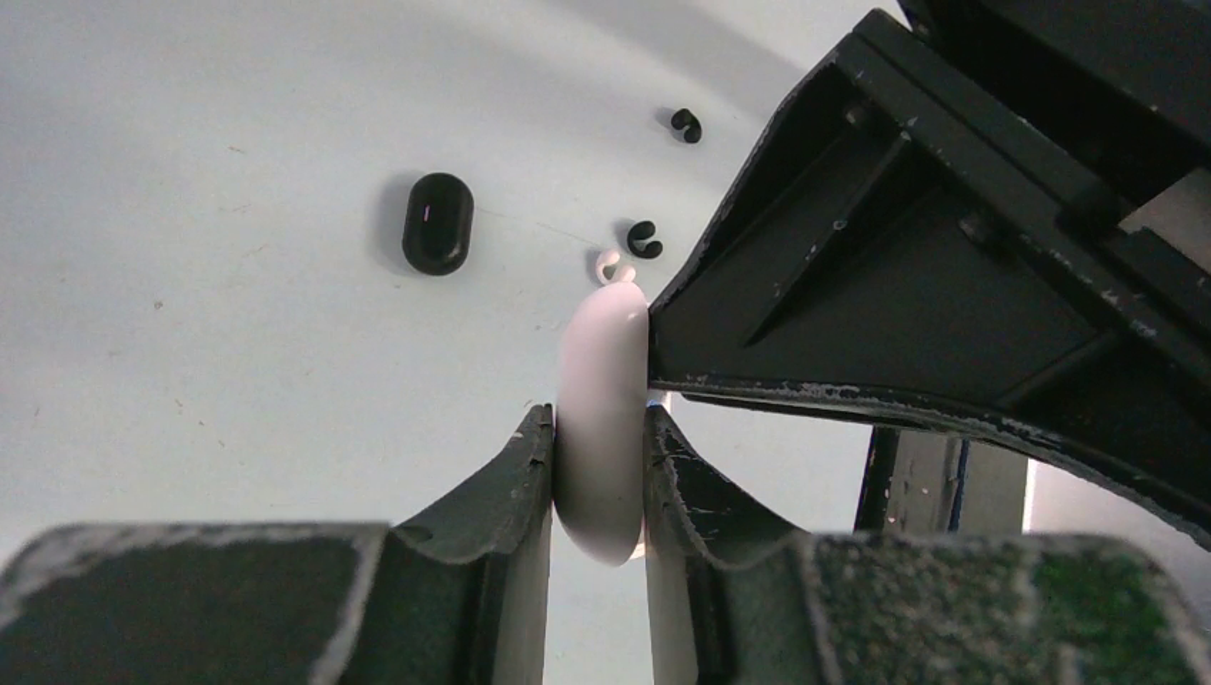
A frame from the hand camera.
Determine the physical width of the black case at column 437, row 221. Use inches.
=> In reality, the black case at column 437, row 221 is 1.5 in wide.
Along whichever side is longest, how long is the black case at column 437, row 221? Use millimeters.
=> From one end to the other, the black case at column 437, row 221 is roughly 65 mm.
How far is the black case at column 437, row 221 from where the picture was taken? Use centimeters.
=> The black case at column 437, row 221 is at a depth of 37.1 cm.
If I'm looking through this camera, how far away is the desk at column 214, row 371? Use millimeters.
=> The desk at column 214, row 371 is at a depth of 337 mm.
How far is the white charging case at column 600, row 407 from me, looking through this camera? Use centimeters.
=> The white charging case at column 600, row 407 appears at a camera distance of 13.3 cm.
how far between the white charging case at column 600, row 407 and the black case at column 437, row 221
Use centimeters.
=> Between the white charging case at column 600, row 407 and the black case at column 437, row 221, the distance is 27.3 cm.
